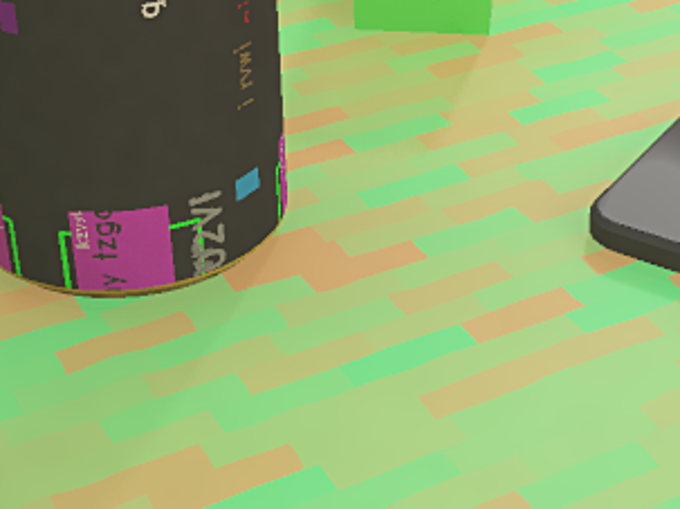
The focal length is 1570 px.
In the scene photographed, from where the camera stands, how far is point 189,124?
347 millimetres

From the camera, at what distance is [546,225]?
1.281 ft

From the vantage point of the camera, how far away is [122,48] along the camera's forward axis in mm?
332

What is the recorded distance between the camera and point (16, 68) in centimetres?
33.8

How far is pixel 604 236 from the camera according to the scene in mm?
377

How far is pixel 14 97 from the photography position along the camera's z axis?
0.342 m

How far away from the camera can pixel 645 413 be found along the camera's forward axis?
32.9cm
